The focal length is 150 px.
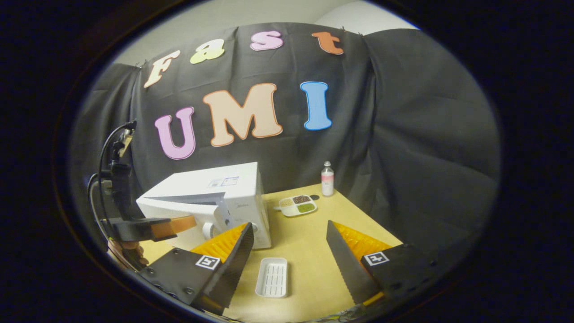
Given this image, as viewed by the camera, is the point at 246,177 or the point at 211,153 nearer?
the point at 246,177

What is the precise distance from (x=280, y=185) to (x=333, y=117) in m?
0.503

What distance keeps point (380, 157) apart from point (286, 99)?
0.633m

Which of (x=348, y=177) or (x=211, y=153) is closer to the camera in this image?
(x=211, y=153)

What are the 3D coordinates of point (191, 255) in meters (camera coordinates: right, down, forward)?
(-0.063, 0.067, 0.060)

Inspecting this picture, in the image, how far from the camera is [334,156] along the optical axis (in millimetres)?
753

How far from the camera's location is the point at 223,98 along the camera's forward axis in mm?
569

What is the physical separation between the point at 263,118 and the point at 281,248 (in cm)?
61.5

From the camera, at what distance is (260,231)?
0.342m

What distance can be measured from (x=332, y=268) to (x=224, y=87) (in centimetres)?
90.9

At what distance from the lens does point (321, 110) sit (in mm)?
672

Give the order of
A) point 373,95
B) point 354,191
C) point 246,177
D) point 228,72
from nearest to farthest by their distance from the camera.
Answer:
point 246,177 < point 228,72 < point 373,95 < point 354,191

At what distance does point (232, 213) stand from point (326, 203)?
43.4 centimetres

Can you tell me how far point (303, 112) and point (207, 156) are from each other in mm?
541

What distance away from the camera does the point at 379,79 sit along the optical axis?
0.557 m

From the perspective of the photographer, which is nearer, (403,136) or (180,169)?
(403,136)

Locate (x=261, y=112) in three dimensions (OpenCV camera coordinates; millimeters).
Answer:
(-120, -284, 627)

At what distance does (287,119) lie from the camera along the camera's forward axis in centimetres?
66.1

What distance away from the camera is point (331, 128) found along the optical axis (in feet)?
2.344

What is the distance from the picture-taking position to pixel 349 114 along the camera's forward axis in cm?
68.6

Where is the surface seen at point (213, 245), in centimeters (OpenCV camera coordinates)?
(-5.8, 7.2, 8.6)

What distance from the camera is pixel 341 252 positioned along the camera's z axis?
0.290ft

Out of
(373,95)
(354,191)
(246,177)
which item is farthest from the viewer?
(354,191)
